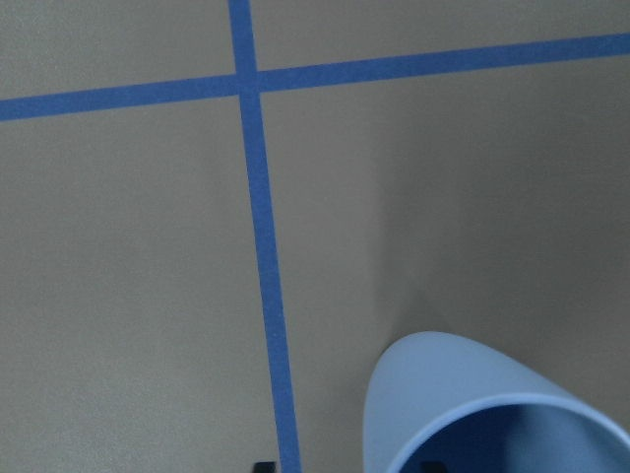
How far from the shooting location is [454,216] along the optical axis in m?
0.222

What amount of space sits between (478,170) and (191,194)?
0.456 feet

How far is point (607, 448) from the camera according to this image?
14.3 centimetres

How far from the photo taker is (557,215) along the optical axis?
22.2cm

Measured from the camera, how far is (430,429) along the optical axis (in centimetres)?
12.8

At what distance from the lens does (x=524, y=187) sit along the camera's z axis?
0.724 feet

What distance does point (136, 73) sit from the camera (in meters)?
0.218

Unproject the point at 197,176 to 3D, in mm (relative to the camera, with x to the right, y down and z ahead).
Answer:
(-57, -30, 221)

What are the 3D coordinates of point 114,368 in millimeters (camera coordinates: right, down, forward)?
(-100, 64, 228)

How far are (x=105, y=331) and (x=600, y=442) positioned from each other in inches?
8.36

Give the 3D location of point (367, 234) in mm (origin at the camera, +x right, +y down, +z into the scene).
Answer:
(25, -3, 223)

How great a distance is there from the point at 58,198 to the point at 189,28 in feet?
0.340

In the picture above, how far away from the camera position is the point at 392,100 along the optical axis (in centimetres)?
21.8

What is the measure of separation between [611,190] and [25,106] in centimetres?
28.6

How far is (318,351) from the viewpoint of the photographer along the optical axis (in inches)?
8.92

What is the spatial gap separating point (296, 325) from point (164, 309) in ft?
0.215

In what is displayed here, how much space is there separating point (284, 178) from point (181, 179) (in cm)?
5.0

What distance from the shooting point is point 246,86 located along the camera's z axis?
21.8 cm
